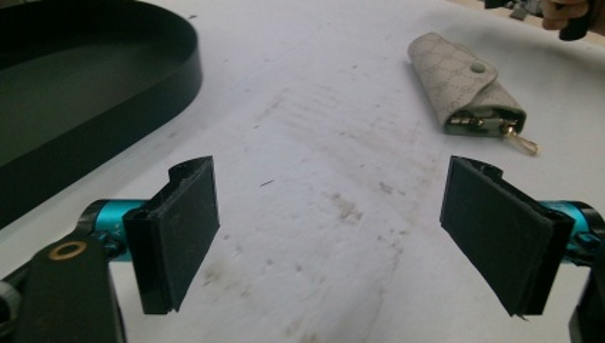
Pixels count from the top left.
Comparing how far pixel column 353, row 46 and pixel column 100, row 166 are from the camera, the nearer is pixel column 100, row 166.
Comparing how far pixel column 112, row 327 and pixel column 173, row 112 are from the camera, the nearer is pixel column 112, row 327.
Comparing how far pixel column 150, row 52 and pixel column 542, row 23 are from the camera, the nearer is pixel column 150, row 52.
Pixel column 353, row 46 and pixel column 473, row 135 sit about 6.0 in from each other.
The range from the camera to pixel column 473, row 135 is 9.0 in.
The direct distance between pixel column 542, row 23 and pixel column 112, row 327 works out to 17.4 in.
